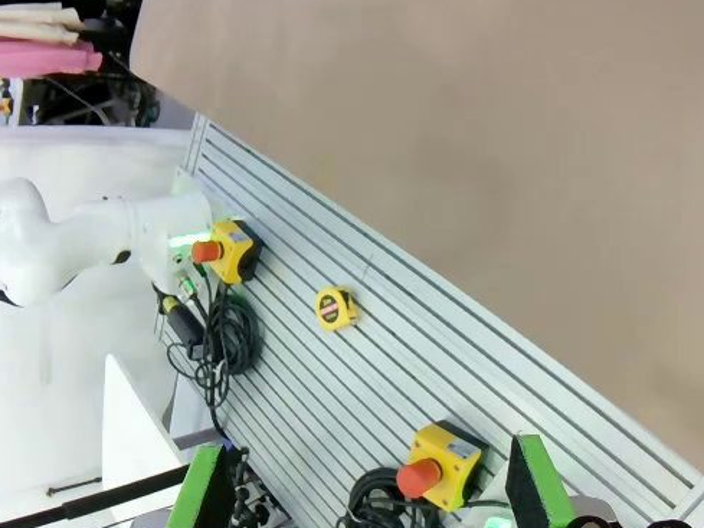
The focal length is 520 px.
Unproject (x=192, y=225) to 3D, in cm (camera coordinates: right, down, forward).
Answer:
(-28.4, -7.2, 90.1)

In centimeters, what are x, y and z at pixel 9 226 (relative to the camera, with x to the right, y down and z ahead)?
(-51.2, -6.5, 66.6)

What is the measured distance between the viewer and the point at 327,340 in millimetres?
756

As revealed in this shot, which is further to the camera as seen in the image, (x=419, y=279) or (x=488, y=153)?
(x=419, y=279)

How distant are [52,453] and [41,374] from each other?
0.515m

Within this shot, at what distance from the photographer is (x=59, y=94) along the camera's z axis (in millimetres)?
2968

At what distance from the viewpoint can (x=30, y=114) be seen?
2.876 m

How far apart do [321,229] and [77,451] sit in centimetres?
229.0

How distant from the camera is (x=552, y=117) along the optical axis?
0.360 meters

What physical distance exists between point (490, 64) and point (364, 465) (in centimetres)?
57.0

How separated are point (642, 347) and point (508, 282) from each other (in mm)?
117

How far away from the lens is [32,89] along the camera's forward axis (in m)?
2.790

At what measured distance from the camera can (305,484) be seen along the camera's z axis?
821 mm

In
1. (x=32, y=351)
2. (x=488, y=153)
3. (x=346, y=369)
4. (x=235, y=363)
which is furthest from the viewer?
(x=32, y=351)

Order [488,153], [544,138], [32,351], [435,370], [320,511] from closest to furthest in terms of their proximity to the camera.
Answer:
[544,138] < [488,153] < [435,370] < [320,511] < [32,351]

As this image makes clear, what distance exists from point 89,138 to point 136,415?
1.241 metres

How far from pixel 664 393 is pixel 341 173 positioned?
35.6 centimetres

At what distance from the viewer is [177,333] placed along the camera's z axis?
100.9cm

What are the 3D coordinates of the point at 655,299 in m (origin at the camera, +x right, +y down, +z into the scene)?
(0.208, 0.022, 0.316)

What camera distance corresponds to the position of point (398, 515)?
65.0 centimetres

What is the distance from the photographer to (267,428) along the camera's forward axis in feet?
2.900

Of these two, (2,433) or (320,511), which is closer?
(320,511)
